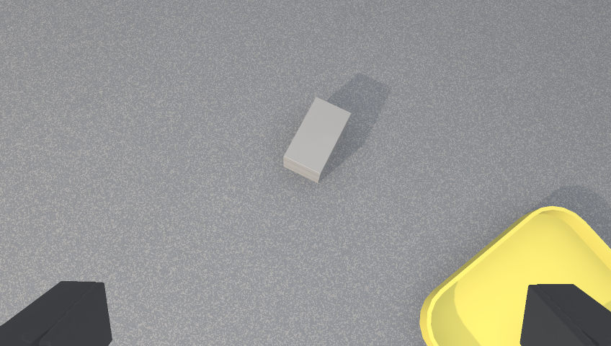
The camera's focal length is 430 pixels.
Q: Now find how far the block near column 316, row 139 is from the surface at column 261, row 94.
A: 3.2 in.
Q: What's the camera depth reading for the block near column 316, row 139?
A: 14.6 in.
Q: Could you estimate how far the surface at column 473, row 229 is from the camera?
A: 15.1 in.
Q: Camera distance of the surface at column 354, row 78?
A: 16.7 in.
